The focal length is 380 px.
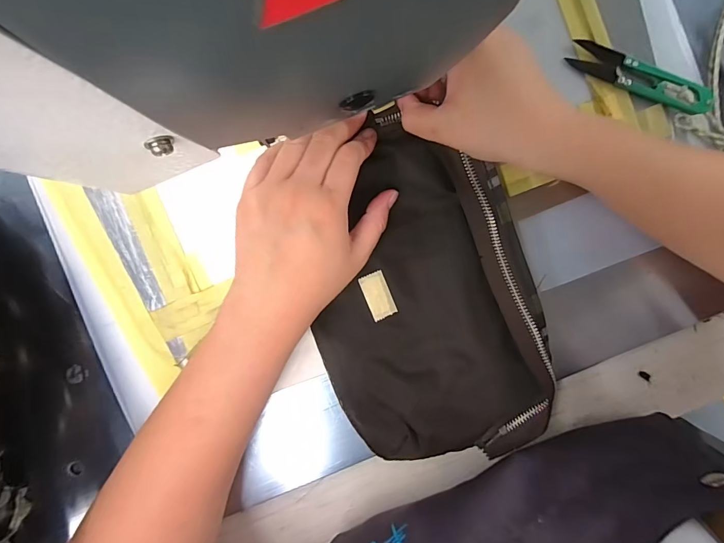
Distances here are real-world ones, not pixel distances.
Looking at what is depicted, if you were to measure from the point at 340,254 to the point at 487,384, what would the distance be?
0.139m

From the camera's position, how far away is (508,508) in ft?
0.759

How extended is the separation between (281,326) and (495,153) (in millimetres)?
168

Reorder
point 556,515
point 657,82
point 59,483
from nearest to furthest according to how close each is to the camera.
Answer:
point 556,515
point 657,82
point 59,483

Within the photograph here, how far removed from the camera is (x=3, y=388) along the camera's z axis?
30.3 centimetres

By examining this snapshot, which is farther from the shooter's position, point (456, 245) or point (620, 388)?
point (620, 388)

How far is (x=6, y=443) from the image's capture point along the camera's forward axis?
0.986 ft

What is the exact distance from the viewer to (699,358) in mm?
292

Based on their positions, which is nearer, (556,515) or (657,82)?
(556,515)

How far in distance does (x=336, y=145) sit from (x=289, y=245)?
2.76 inches

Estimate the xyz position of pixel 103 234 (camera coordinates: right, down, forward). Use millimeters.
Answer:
(-183, -27, 281)

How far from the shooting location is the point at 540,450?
252mm

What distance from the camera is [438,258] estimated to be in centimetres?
26.6

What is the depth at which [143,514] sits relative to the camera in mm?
232

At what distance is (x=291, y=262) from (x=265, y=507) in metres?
0.201

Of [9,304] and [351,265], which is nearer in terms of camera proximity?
[351,265]

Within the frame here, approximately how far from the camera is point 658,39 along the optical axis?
0.257 metres

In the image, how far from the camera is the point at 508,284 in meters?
0.259

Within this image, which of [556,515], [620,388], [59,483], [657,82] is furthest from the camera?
[59,483]

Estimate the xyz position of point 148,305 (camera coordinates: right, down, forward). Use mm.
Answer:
(-151, 24, 282)

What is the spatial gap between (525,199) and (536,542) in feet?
0.704

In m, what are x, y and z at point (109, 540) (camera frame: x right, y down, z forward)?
(-0.143, 0.152, 0.232)

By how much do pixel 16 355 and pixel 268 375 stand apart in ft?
0.730
